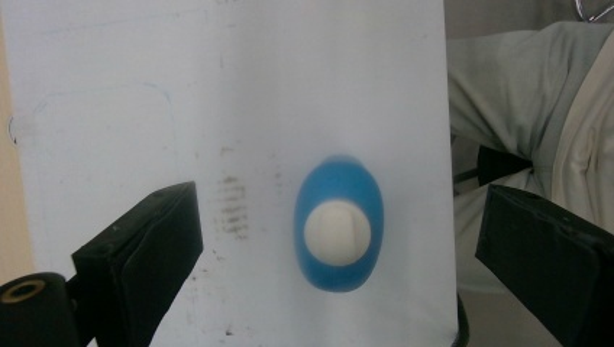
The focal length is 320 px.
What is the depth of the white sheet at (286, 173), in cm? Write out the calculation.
Physical size: about 49.5 cm
Opposite edges: (23, 173), (449, 173)
Apparent size = 449 - 23 = 426 px
Distance from the camera = focal length * physical size / apparent size = 320 * 49.5 / 426 = 37.2 cm
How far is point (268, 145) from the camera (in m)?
0.345
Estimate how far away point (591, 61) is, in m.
0.391
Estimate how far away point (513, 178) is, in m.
0.476
